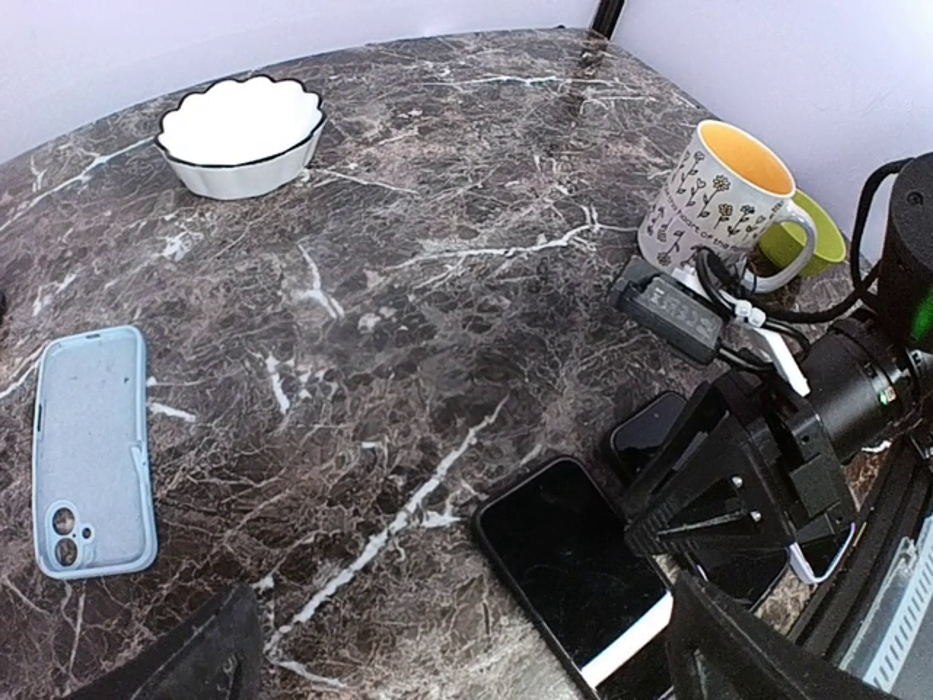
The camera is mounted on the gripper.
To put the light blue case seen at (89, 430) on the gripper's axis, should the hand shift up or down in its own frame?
down
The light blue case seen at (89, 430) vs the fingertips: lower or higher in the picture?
higher
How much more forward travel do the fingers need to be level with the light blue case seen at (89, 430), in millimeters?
134 mm
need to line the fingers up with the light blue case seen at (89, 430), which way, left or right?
left
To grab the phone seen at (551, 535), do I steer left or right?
right
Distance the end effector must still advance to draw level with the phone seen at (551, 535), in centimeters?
12.6 cm
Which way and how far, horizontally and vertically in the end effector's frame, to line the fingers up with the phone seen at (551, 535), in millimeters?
48 mm right / 102 mm down
